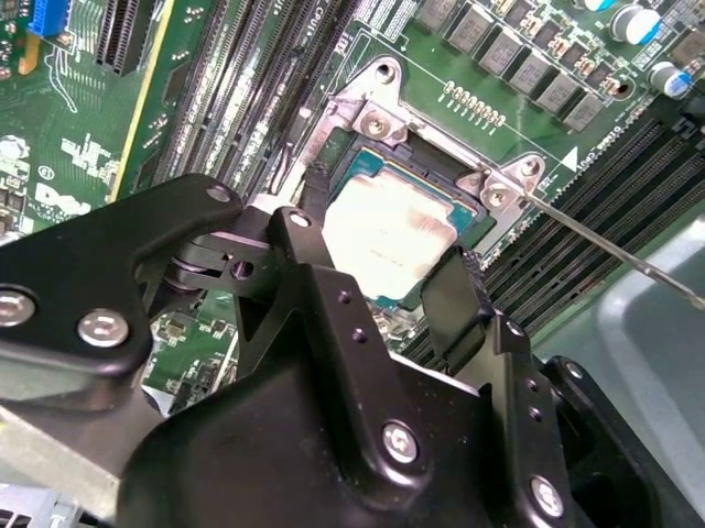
Q1. The point at (658, 496) is how far from the camera?
A1. 3.2 inches

Q2. The point at (674, 33) is how far from the camera?
A2. 4.6 inches

Q3. The point at (595, 150) is how far from the camera?
A3. 5.4 inches

Q4. The point at (224, 444) is how far from the camera?
A4. 2.2 inches

Q5. The point at (357, 391) is how far from the camera?
A5. 2.6 inches

Q6. The point at (401, 92) is how far from the camera?
A6. 5.0 inches

Q7. What depth does the camera see the point at (407, 198) at?
A7. 5.6 inches

